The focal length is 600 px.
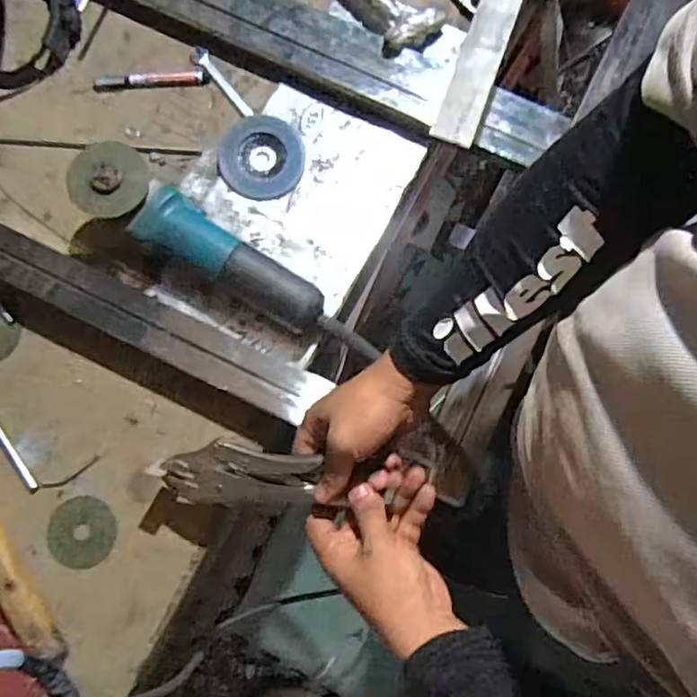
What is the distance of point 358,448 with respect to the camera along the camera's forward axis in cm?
47.3

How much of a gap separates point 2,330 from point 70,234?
12.6 cm

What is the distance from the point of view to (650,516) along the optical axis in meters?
0.25

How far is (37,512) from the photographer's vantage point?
61.4cm

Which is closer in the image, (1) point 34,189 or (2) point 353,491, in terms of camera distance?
(2) point 353,491

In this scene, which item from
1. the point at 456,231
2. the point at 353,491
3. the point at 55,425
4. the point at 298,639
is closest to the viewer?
the point at 353,491

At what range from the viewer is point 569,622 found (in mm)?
503

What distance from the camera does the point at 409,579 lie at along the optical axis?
44.8cm

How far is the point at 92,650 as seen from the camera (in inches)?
23.19

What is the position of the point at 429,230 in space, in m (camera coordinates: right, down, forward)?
(0.196, -0.286, 1.454)

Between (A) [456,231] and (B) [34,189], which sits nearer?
(B) [34,189]

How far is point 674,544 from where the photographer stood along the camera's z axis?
0.23m

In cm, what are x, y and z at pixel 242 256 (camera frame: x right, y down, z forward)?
(-10.6, -9.2, 60.4)

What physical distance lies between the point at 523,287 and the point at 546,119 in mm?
355

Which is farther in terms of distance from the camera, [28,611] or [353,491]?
[28,611]

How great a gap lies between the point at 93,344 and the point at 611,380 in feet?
1.67

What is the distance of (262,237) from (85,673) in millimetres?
475

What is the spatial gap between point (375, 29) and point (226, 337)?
402 mm

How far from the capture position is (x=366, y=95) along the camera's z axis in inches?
26.55

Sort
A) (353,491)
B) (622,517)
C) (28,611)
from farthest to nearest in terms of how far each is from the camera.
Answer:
(28,611) → (353,491) → (622,517)

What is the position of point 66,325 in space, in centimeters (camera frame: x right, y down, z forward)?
(-28.9, -2.3, 61.7)

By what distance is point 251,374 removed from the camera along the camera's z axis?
61.4cm

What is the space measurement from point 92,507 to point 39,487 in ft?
0.19
